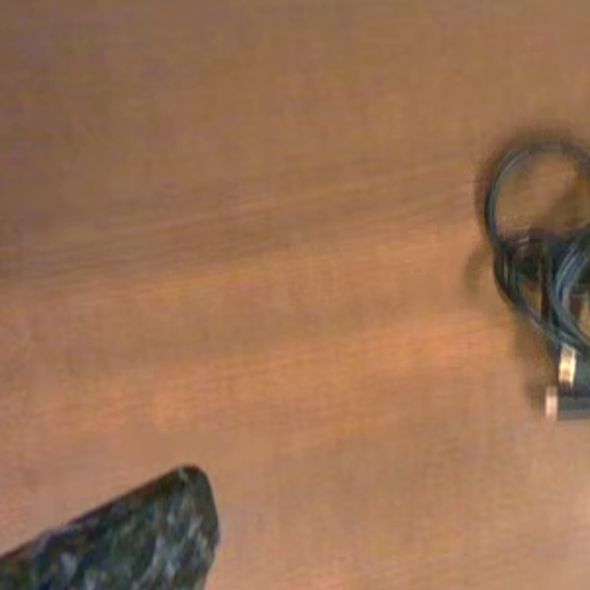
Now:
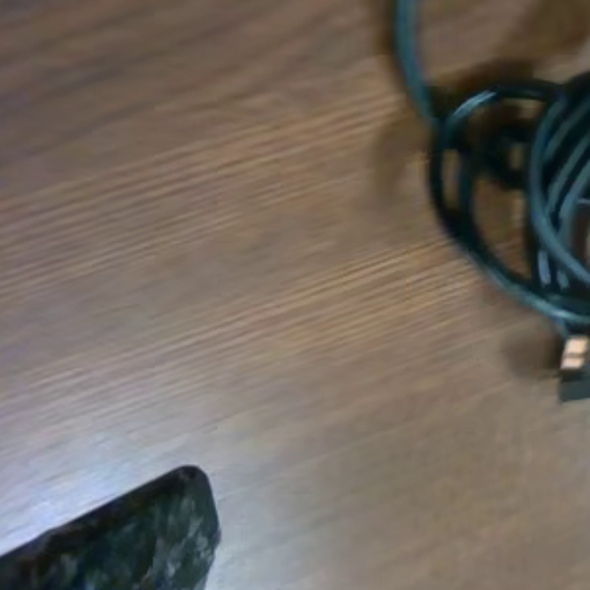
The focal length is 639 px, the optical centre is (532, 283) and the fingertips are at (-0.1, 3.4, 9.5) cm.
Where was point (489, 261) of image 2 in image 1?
[526, 312]
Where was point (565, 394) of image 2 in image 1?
[558, 412]
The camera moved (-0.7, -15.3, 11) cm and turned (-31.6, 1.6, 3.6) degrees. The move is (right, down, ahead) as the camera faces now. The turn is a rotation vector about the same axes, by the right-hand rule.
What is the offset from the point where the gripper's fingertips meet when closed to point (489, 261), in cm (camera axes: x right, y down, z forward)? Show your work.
Match in image 1: (526, 312)
Lens distortion: small
With the camera's turn undone = (526, 312) rotated by (31.6, -1.6, -3.6) degrees = (495, -70)
Parallax in y = -70 - 261 = -331 px
Pixels from centre = -70 - 283 = -353 px
Depth = (focal length * move down - pixels from centre * move ahead) / parallax = (639 * (-15.3) - (-353) * 11) / (-331) = (-9776.7 - (-3883)) / (-331) = -5893.7 / (-331) = 17.8 cm
Right of the camera = (x - centre x) * depth / focal length = (489 - 532) * 17.8 / 639 = -1.2 cm
Down from the camera = (y - centre y) * depth / focal length = (261 - 283) * 17.8 / 639 = -0.6 cm
From the fingertips = (right, down, depth) - fingertips = (-1.2, -0.6, 17.8) - (-0.1, 3.4, 9.5) = (-1.1, -4.0, 8.3) cm
Between the fingers? no
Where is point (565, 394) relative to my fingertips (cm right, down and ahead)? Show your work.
Match in image 1: (558, 412)
Lens distortion: small
With the camera's turn undone = (558, 412) rotated by (31.6, -1.6, -3.6) degrees = (537, 47)
Parallax in y = 47 - 394 = -347 px
Pixels from centre = 47 - 283 = -236 px
Depth = (focal length * move down - pixels from centre * move ahead) / parallax = (639 * (-15.3) - (-236) * 11) / (-347) = (-9776.7 - (-2596)) / (-347) = -7180.7 / (-347) = 20.7 cm
Right of the camera = (x - centre x) * depth / focal length = (565 - 532) * 20.7 / 639 = 1.1 cm
Down from the camera = (y - centre y) * depth / focal length = (394 - 283) * 20.7 / 639 = 3.6 cm
From the fingertips = (right, down, depth) - fingertips = (1.1, 3.6, 20.7) - (-0.1, 3.4, 9.5) = (1.2, 0.2, 11.2) cm
Between the fingers? no
